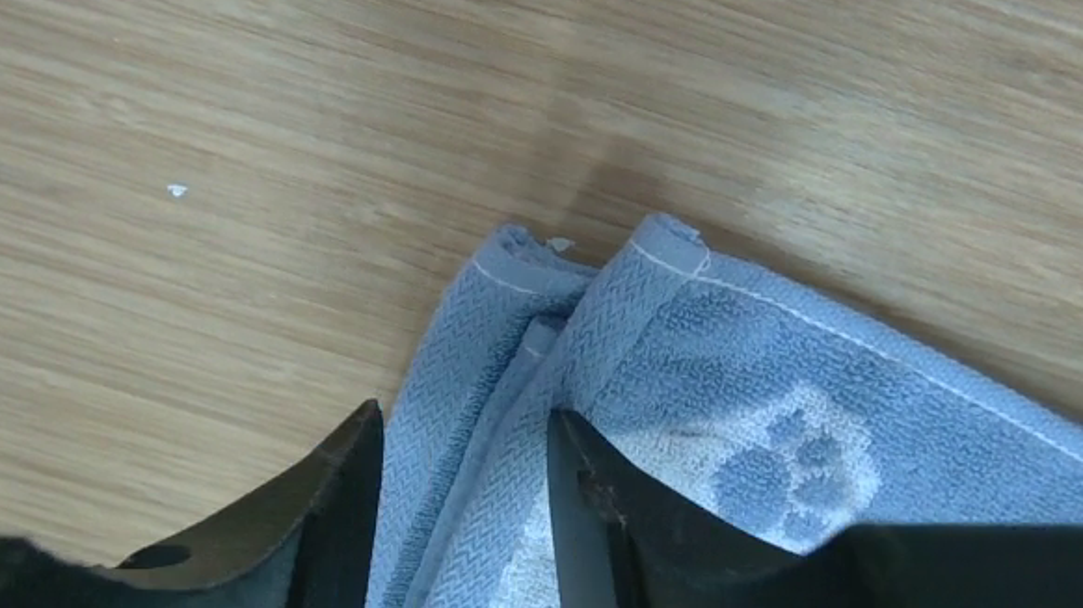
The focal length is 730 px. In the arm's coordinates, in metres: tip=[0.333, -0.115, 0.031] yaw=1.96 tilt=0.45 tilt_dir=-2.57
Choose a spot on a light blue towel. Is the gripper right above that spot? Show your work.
Light blue towel: at (771, 402)
Where the gripper would land: (476, 405)
Gap right in the image ≈ 0.060 m
Gap up in the image ≈ 0.004 m
Image right, in the arm's axes = (cos(yaw), sin(yaw)) = (cos(1.96), sin(1.96)) = (-0.379, 0.925)
Image up, in the arm's axes = (-sin(yaw), cos(yaw)) = (-0.925, -0.379)
Move = gap right × image right + gap up × image up = 0.060 × (-0.379, 0.925) + 0.004 × (-0.925, -0.379) = (-0.026, 0.054) m
New position = tip + move = (0.333, -0.115) + (-0.026, 0.054) = (0.307, -0.061) m
Distance to move = √((-0.026)² + 0.054²) = 0.060 m
Lined up (within 0.02 m)? 0.060 ≥ 0.02, so no
